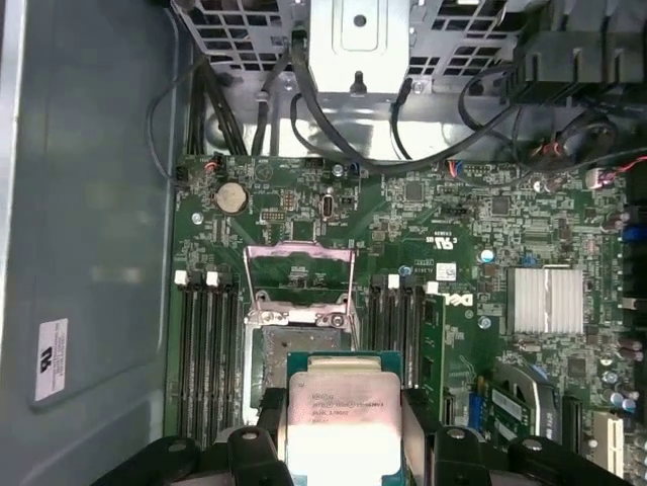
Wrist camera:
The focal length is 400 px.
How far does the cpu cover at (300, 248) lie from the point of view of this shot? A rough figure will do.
about 22 centimetres

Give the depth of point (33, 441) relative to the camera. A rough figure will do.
about 15 centimetres

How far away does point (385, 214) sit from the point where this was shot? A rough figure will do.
about 27 centimetres

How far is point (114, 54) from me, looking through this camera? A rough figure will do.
about 19 centimetres

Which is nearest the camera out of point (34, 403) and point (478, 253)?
point (34, 403)

